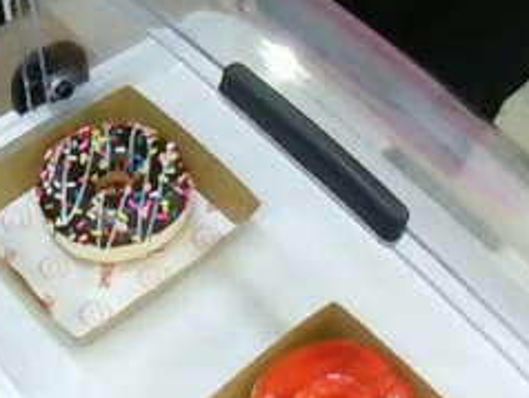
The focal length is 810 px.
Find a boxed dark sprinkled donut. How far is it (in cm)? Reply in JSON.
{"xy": [85, 287], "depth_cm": 47.8}
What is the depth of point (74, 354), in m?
0.459
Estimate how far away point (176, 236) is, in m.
0.488
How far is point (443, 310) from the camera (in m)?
0.470
